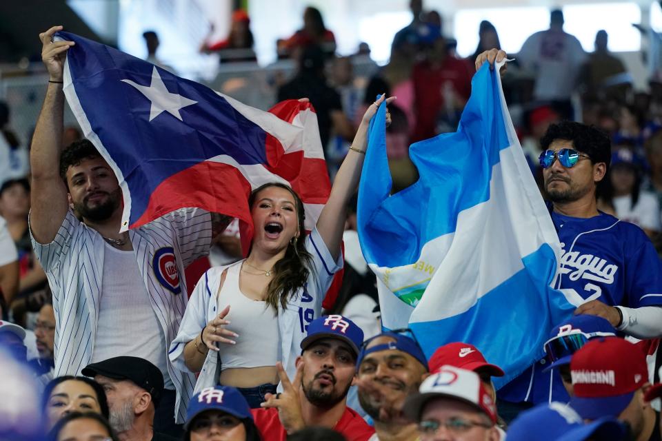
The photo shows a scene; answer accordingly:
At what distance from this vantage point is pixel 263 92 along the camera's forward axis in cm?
2994

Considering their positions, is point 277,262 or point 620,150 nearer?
point 277,262

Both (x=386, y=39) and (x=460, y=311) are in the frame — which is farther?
(x=386, y=39)

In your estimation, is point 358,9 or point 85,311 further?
point 358,9

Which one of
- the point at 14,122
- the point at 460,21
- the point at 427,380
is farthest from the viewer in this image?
the point at 460,21

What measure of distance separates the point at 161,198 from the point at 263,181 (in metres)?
1.13

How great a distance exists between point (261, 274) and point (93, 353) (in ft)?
3.30

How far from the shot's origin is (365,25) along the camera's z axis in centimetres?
6812

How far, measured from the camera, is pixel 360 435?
1132 centimetres

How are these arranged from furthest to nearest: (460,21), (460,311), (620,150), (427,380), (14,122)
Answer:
(460,21) → (14,122) → (620,150) → (460,311) → (427,380)

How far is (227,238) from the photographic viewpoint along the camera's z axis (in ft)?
58.4

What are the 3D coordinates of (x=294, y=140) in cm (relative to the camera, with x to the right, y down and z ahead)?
(-23, -49, 1417)

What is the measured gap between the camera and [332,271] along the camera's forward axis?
1273cm

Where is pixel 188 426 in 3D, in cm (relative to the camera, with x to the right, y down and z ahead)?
(-65, 95, 1063)

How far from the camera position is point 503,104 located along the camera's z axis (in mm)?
13031

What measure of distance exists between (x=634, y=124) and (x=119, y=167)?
14.7 m

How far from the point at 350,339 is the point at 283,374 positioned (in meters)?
0.56

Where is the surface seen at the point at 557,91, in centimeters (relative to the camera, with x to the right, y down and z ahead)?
(273, -155, 2800)

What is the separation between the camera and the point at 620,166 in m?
22.1

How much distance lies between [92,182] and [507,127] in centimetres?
234

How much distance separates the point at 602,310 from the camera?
38.2 feet

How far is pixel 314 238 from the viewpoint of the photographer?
41.6 feet

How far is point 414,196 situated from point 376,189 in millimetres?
275
